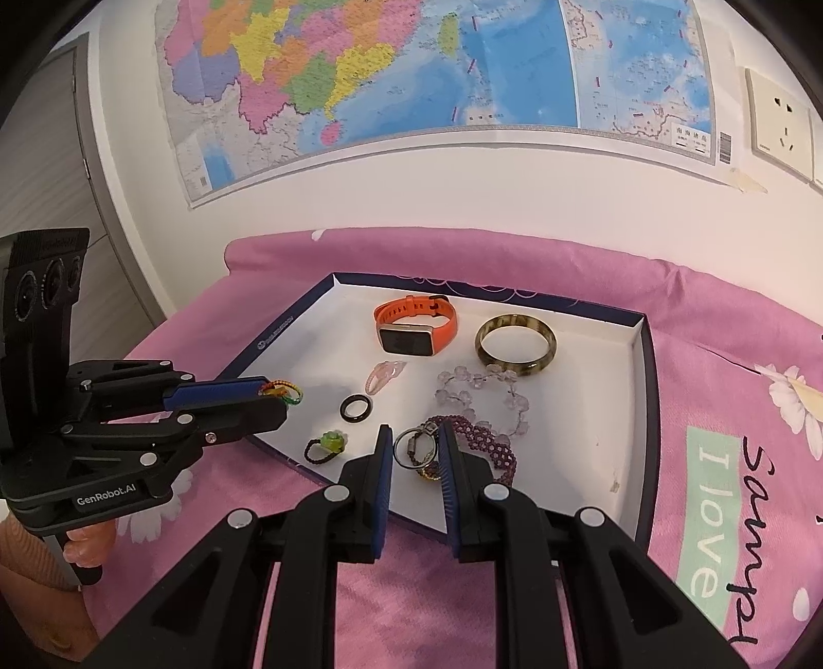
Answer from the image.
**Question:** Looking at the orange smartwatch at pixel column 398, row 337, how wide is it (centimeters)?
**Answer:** 6.2 cm

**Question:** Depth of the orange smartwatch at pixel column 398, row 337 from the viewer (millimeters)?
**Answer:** 236 mm

